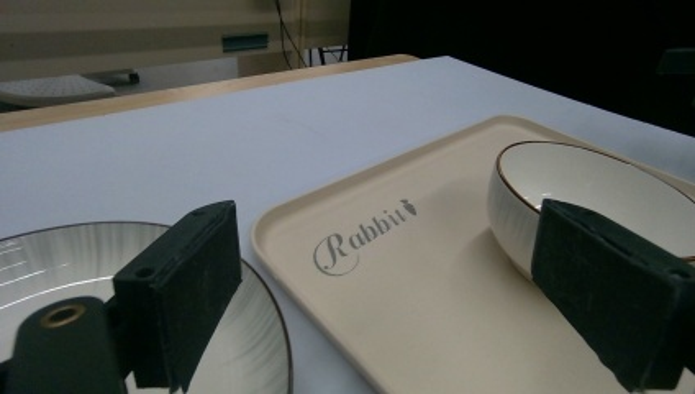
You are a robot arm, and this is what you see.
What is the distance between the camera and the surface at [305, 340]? The depth is 0.179 meters.
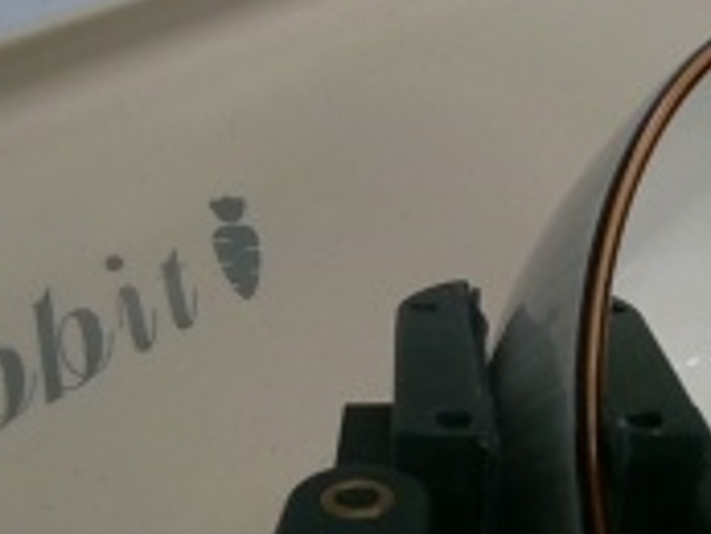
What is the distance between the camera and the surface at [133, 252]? The depth is 0.157 meters.
